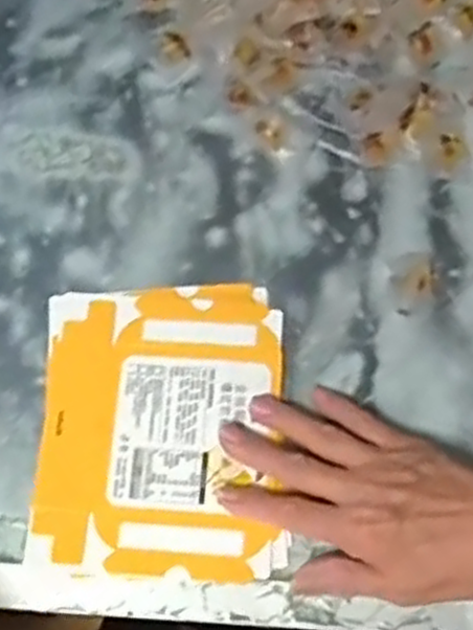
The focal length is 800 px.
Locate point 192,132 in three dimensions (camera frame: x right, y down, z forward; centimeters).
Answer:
(-3.1, -12.6, 56.6)

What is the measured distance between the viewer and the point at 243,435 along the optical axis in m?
0.46

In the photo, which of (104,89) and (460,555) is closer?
(460,555)

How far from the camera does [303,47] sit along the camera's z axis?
0.57 metres

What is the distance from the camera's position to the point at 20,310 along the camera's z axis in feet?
1.67

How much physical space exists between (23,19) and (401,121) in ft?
0.95

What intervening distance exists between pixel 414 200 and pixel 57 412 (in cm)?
27.1

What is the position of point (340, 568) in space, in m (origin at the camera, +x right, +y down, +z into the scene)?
(0.056, 0.137, 0.425)

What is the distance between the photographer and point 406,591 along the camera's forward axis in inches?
16.25

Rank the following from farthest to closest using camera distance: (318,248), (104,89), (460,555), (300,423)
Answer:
(104,89) > (318,248) > (300,423) > (460,555)

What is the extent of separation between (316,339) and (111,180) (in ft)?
0.59

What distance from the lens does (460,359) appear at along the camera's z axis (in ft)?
1.62

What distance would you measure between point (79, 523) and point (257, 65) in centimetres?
33.4

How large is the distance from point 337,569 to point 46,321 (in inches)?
9.20

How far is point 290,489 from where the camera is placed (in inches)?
17.59

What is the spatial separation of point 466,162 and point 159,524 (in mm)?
312

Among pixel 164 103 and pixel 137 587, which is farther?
pixel 164 103

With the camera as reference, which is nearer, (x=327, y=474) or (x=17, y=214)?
(x=327, y=474)

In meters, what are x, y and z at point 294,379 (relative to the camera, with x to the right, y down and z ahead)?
(0.035, 0.040, 0.490)

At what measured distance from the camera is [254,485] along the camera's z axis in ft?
1.51

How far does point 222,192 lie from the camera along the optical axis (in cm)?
54.3

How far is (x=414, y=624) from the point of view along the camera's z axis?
0.43 metres

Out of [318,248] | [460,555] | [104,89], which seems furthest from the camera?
[104,89]
